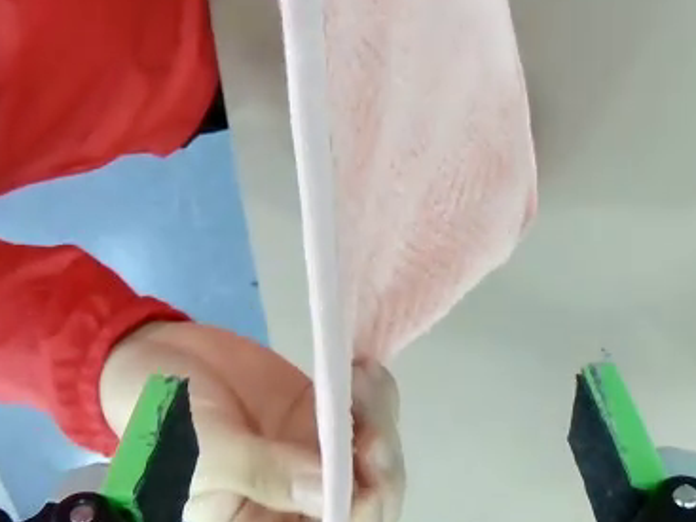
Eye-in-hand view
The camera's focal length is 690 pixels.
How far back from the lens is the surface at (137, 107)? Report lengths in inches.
I'd estimate 23.9 inches.
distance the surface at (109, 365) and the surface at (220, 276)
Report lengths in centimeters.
Close to 169.1 centimeters.
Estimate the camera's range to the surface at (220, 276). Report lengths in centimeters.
Approximately 197.4 centimeters.
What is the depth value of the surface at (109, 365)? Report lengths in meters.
0.302 meters, roughly.
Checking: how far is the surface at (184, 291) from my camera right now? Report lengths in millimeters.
2067 millimeters, roughly.
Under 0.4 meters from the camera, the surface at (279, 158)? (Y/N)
N
